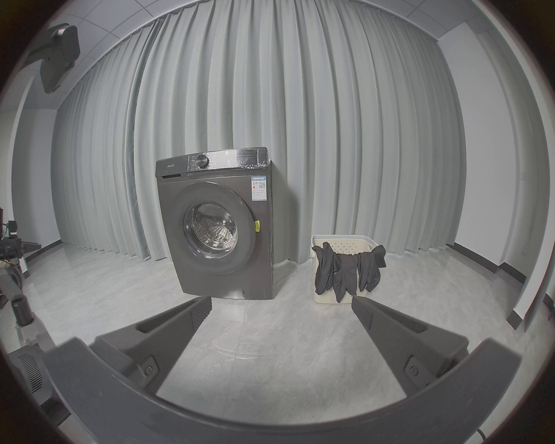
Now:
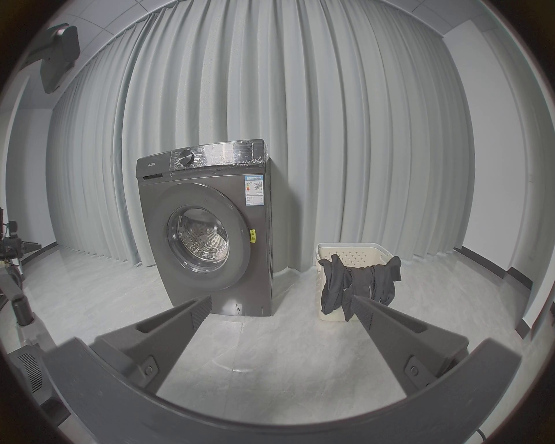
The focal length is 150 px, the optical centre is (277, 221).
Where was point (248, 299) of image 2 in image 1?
[251, 283]
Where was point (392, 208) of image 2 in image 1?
[382, 206]
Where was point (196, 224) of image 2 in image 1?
[206, 219]
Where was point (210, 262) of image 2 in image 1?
[219, 250]
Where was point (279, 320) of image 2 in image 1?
[279, 303]
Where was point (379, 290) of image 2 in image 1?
[364, 273]
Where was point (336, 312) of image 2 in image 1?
[328, 294]
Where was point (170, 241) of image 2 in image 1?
[185, 232]
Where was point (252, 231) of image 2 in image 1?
[257, 222]
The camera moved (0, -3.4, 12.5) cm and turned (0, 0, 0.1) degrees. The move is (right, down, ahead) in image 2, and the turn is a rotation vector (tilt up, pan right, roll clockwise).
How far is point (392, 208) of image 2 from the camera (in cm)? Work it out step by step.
In image 1: (382, 206)
Lens distortion: too large to triangulate
Depth by eye ≈ 101.5 cm
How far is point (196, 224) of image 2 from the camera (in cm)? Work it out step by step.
In image 1: (206, 219)
Lens distortion: too large to triangulate
Depth by eye ≈ 66.4 cm
